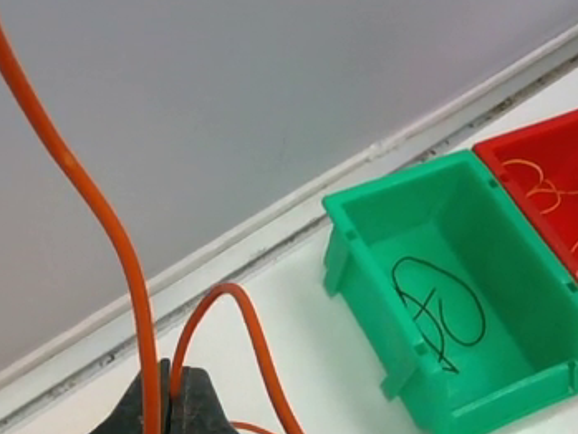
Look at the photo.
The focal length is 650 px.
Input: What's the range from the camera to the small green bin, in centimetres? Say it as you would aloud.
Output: forty-eight centimetres
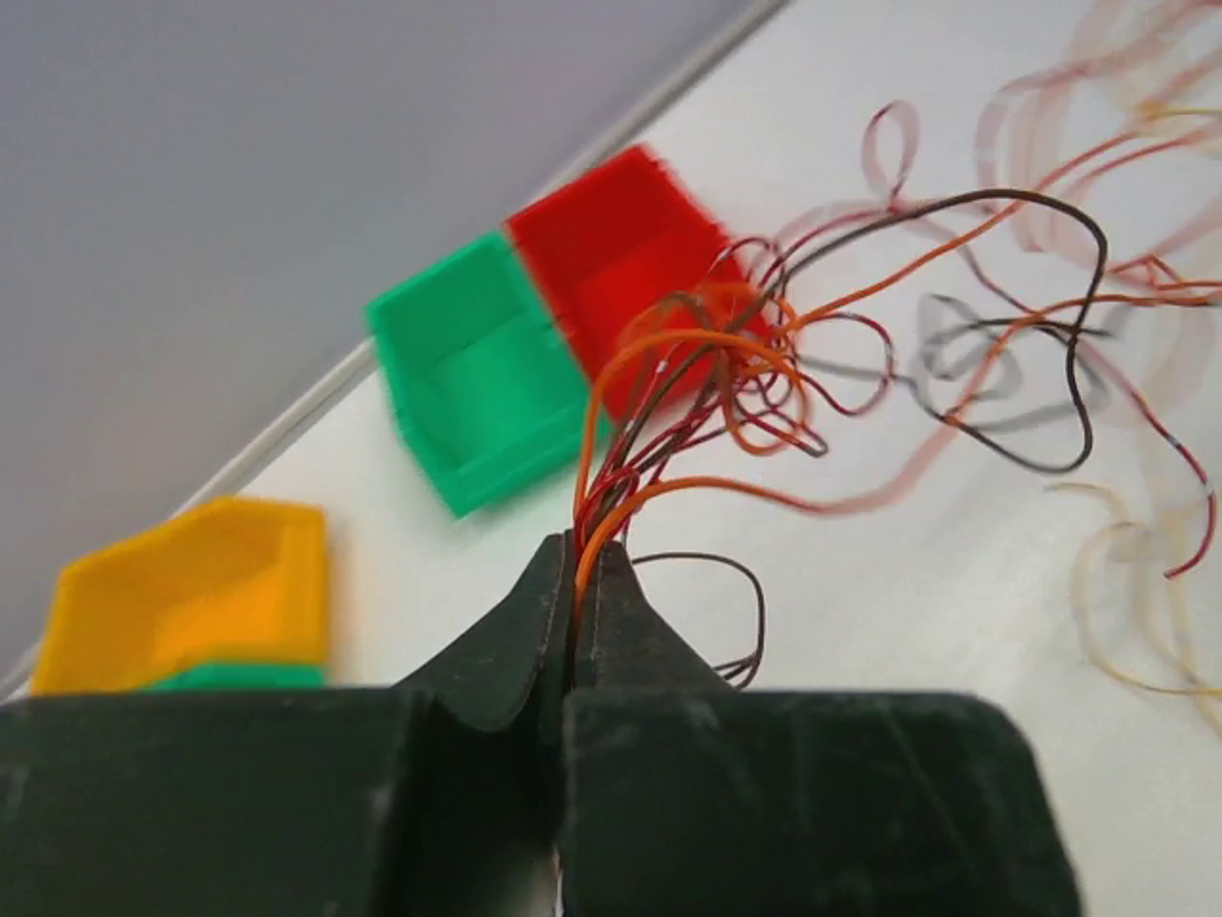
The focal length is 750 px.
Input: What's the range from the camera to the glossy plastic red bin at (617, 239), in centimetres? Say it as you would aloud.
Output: fifty-eight centimetres
